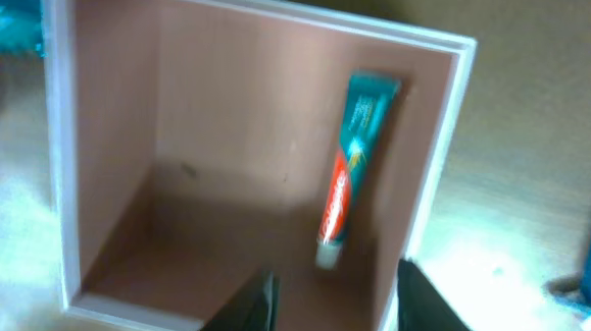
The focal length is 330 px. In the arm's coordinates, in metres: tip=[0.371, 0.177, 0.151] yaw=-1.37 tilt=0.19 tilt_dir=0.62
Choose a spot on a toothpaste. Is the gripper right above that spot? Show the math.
Toothpaste: pixel (373, 88)
Where the gripper would land: (341, 154)
Gap right in the picture ≈ 0.022 m
Gap up in the picture ≈ 0.047 m
Picture right, in the arm's axes = (cos(yaw), sin(yaw)) = (cos(-1.37), sin(-1.37)) = (0.199, -0.980)
Picture up, in the arm's axes = (-sin(yaw), cos(yaw)) = (0.980, 0.199)
Move = gap right × picture right + gap up × picture up = 0.022 × (0.199, -0.980) + 0.047 × (0.980, 0.199) = (0.050, -0.012) m
Goal = tip + move = (0.371, 0.177) + (0.050, -0.012) = (0.421, 0.165) m
Distance to move = √(0.050² + (-0.012)²) = 0.051 m
Lined up (within 0.02 m)? 0.051 ≥ 0.02, so no
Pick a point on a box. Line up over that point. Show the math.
Box: pixel (200, 70)
Where the gripper would land: (341, 154)
Gap right in the picture ≈ -0.106 m
Gap up in the picture ≈ 0.059 m
Picture right, in the arm's axes = (cos(yaw), sin(yaw)) = (cos(-1.37), sin(-1.37)) = (0.199, -0.980)
Picture up, in the arm's axes = (-sin(yaw), cos(yaw)) = (0.980, 0.199)
Move = gap right × picture right + gap up × picture up = -0.106 × (0.199, -0.980) + 0.059 × (0.980, 0.199) = (0.037, 0.116) m
Goal = tip + move = (0.371, 0.177) + (0.037, 0.116) = (0.408, 0.293) m
Distance to move = √(0.037² + 0.116²) = 0.122 m
Lined up before the move (within 0.02 m)? 0.122 ≥ 0.02, so no
